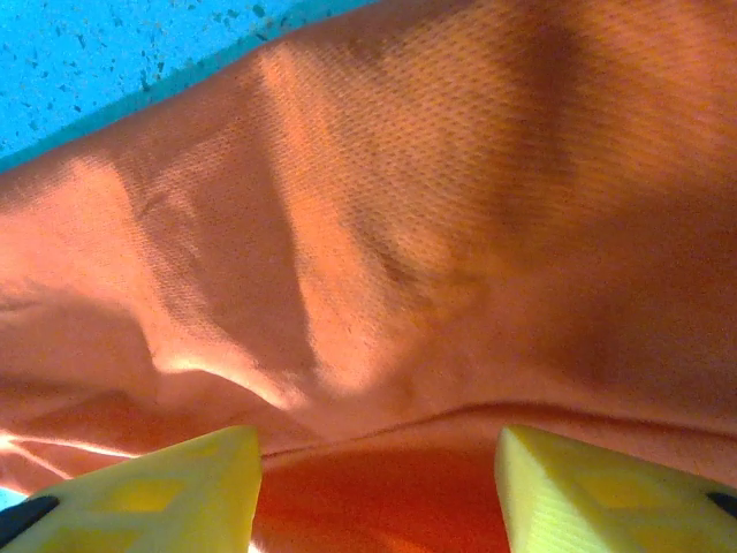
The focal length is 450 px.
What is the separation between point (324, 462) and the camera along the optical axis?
144mm

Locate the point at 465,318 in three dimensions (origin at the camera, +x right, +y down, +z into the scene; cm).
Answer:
(2.2, 0.9, 10.6)

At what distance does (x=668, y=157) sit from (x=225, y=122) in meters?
0.097

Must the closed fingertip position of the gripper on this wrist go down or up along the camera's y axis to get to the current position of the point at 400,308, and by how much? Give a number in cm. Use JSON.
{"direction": "up", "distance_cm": 2.8}

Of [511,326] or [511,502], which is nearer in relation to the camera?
[511,502]

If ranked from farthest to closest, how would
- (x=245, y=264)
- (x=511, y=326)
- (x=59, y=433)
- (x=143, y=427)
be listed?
(x=59, y=433) → (x=143, y=427) → (x=245, y=264) → (x=511, y=326)

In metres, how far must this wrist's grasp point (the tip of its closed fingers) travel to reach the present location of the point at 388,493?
0.051

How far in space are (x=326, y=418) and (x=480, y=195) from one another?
0.266 ft

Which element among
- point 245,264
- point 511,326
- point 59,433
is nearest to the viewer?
point 511,326

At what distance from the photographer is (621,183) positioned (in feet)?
0.271

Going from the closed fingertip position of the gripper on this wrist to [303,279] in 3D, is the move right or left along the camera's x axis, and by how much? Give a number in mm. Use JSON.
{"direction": "left", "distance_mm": 19}

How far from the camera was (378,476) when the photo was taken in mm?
136

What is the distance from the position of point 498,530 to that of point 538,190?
0.093m

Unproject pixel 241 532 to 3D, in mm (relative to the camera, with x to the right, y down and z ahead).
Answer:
(-24, 46, 82)

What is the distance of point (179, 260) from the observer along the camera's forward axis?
0.133m

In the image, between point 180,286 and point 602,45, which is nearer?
point 602,45

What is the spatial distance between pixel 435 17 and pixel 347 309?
6.6 cm

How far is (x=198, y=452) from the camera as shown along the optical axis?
78mm

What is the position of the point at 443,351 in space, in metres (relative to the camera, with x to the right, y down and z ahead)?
(0.018, 0.017, 0.111)

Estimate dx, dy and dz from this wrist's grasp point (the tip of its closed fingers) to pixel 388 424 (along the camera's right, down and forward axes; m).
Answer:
(0.004, 0.006, 0.034)

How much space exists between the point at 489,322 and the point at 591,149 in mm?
43

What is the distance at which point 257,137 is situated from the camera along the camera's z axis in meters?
0.110

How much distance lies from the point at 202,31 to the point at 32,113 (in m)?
0.088

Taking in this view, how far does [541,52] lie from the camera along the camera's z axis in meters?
0.077

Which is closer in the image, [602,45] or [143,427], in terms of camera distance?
[602,45]

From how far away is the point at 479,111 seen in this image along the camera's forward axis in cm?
8.3

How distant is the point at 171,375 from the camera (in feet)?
0.577
